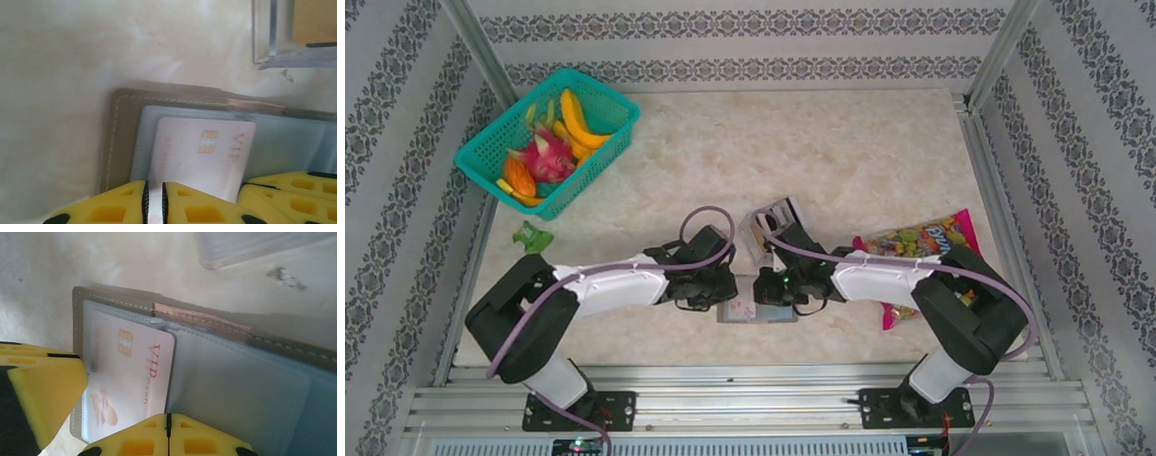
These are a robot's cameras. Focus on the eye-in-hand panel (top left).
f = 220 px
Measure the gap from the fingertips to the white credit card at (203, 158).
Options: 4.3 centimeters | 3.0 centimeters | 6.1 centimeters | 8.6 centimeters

3.0 centimeters

